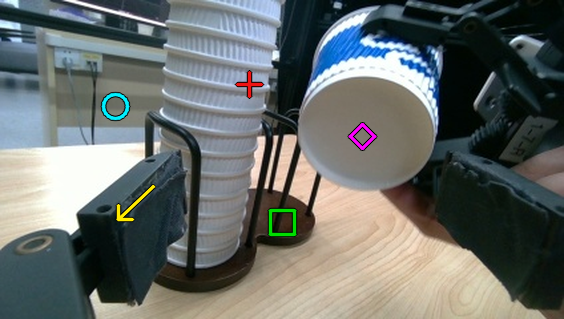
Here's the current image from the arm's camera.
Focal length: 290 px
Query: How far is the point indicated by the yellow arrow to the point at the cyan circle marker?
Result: 61.7 inches
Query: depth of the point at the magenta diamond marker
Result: 4.8 inches
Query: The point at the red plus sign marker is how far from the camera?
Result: 7.7 inches
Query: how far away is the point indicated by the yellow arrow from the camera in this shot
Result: 2.4 inches
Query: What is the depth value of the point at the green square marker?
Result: 12.9 inches
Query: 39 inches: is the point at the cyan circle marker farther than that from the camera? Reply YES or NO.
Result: YES
